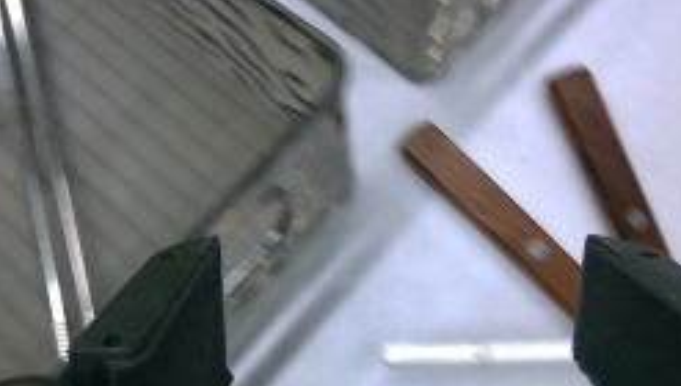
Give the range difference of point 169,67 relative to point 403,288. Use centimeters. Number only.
3.7

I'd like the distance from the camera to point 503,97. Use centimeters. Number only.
22.8

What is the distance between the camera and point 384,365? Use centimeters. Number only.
19.9

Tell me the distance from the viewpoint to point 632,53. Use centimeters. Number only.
23.0

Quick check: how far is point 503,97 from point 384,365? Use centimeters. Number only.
10.9

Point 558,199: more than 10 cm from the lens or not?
yes

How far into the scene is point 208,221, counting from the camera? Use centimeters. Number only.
14.3

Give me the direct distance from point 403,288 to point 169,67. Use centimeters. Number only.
12.9

